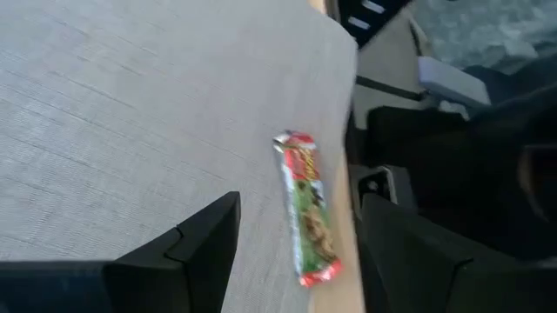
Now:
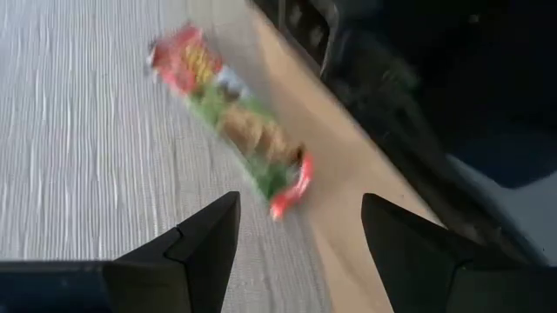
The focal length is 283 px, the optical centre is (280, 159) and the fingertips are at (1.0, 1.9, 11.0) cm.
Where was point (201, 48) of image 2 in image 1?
[312, 157]
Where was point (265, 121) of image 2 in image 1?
[326, 230]
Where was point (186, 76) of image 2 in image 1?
[299, 166]
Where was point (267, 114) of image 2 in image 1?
[327, 226]
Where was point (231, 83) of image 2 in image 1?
[319, 193]
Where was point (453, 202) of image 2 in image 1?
out of view
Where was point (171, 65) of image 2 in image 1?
[293, 151]
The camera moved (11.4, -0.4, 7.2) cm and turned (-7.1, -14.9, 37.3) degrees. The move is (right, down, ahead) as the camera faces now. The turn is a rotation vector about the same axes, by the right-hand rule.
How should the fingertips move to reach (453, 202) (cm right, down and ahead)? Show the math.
Same point in image 1: out of view, so can't triangulate
Estimated depth ~ 14.6 cm
Right of the camera ~ 9.1 cm
Down from the camera ~ 2.2 cm
Offset = (right, down, depth) - fingertips = (9.1, 2.2, 14.6) - (1.0, 1.9, 11.0) = (8.1, 0.3, 3.6) cm
Would the fingertips close on that exact spot? no
